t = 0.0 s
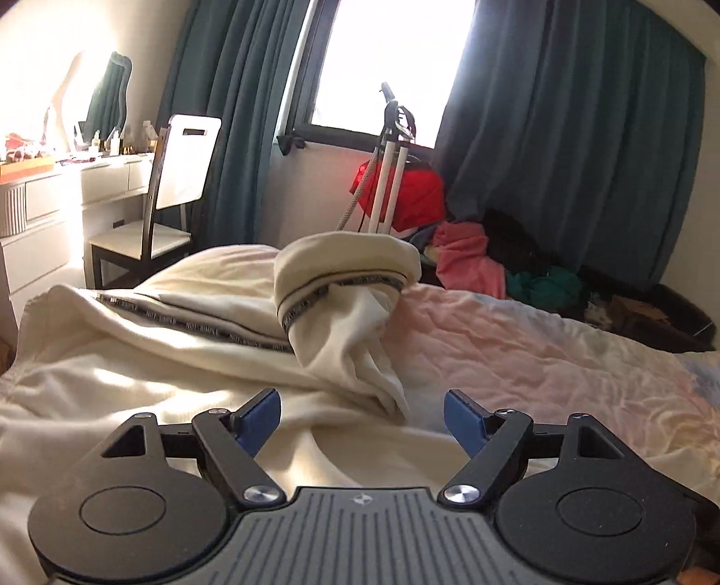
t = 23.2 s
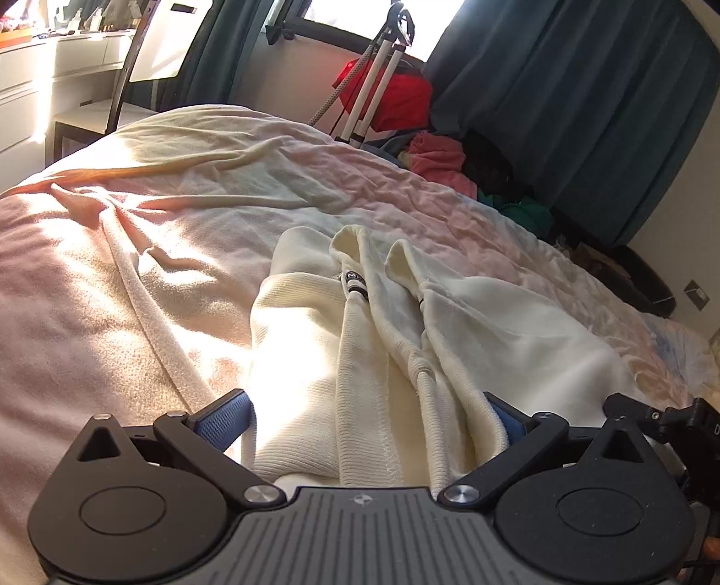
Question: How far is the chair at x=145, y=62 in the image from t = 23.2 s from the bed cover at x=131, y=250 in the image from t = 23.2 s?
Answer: 1118 millimeters.

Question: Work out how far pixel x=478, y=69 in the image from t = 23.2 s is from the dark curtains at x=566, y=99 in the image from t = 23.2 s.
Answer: 490 millimeters.

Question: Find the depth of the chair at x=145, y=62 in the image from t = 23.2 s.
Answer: 800 millimeters.

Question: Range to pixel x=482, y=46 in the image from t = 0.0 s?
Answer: 1241 millimeters.

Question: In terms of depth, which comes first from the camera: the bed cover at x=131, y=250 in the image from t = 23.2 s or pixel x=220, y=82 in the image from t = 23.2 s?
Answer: The bed cover at x=131, y=250 in the image from t = 23.2 s.

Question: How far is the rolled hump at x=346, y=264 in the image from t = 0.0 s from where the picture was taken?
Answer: 382 millimeters.

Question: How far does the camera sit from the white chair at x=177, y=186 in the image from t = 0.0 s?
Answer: 1139 millimeters.

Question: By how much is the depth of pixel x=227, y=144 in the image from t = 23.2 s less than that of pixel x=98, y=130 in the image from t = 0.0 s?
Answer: 709 millimeters.

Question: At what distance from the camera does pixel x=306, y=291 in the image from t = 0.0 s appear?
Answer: 364 millimeters.

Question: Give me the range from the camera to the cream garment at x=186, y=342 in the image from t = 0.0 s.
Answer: 327 millimeters.

